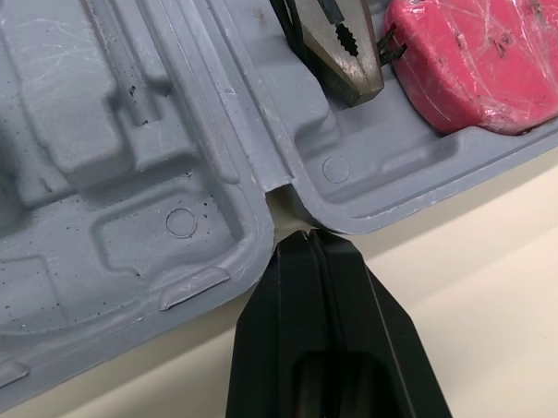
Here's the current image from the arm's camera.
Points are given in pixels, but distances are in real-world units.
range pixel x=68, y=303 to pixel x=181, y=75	6.2 centimetres
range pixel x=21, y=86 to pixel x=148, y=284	5.4 centimetres
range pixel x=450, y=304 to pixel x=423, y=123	5.8 centimetres
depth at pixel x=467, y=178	9.7 centimetres
